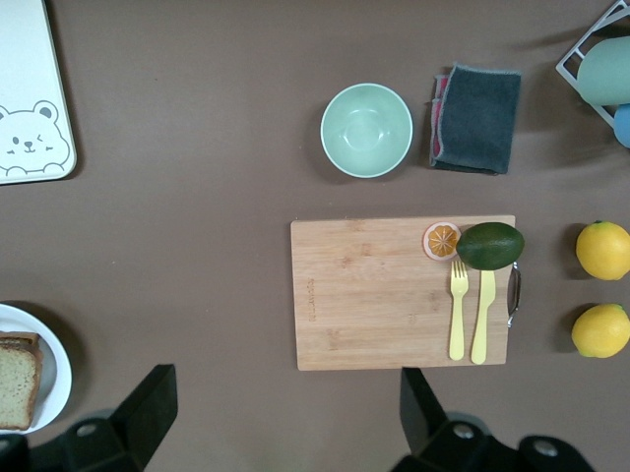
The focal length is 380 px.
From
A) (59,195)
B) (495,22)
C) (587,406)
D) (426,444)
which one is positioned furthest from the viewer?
(587,406)

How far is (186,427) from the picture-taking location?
2.094 feet

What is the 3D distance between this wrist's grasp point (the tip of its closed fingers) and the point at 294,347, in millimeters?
462

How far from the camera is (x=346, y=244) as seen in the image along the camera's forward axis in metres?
0.57

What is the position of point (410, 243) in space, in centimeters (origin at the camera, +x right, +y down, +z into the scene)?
(13.8, 0.9, 56.4)

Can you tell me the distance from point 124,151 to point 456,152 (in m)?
0.48

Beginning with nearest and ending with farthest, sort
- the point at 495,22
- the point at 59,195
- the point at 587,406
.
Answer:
1. the point at 495,22
2. the point at 59,195
3. the point at 587,406

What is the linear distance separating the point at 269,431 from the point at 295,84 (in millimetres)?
556

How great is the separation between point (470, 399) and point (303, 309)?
0.32 metres

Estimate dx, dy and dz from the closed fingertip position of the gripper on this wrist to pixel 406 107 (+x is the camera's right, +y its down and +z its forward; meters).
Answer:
(0.127, -0.230, 0.333)

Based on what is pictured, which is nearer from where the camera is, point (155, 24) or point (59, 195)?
point (155, 24)

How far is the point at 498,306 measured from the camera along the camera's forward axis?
58.0 cm

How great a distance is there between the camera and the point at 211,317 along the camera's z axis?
1.980 ft

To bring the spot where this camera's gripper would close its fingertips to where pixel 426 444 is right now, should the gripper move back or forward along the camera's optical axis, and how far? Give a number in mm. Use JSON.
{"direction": "back", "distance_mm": 61}

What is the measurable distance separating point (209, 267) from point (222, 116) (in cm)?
22.8

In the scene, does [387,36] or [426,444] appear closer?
[426,444]

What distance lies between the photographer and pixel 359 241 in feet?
1.85

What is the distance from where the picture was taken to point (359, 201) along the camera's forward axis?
1.865ft

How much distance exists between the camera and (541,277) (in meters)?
0.58

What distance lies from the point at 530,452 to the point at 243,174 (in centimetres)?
51.8

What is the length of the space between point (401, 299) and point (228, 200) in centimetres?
30.1

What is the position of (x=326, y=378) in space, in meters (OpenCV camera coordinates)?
(0.014, 0.229, 0.618)

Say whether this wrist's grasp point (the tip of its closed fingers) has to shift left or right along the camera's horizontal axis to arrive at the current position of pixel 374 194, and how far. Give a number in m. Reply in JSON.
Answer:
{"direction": "right", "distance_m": 0.095}

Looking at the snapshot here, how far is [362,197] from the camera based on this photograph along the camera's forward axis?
0.57 metres

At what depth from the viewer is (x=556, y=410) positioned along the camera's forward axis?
24.53 inches

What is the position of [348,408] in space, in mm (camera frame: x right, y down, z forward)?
(52, 283, 628)

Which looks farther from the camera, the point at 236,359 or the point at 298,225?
the point at 236,359
